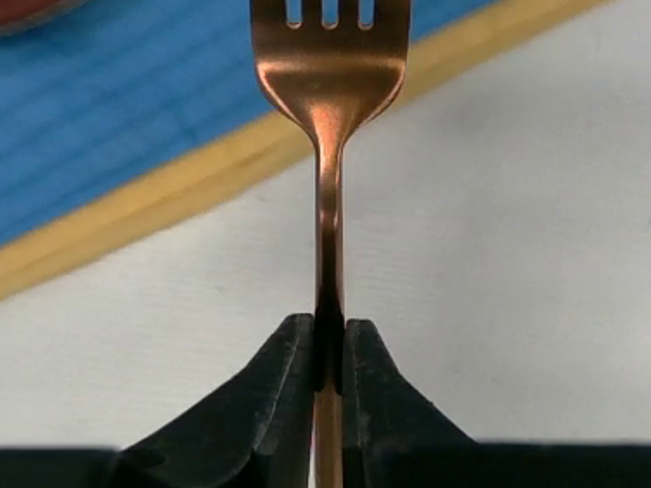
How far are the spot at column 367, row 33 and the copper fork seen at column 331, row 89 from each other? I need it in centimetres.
1.2 centimetres
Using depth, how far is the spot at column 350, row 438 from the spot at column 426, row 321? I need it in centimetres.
18.4 centimetres
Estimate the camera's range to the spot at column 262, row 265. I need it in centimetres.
25.9 centimetres
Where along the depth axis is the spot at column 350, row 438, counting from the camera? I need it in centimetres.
8.3 centimetres
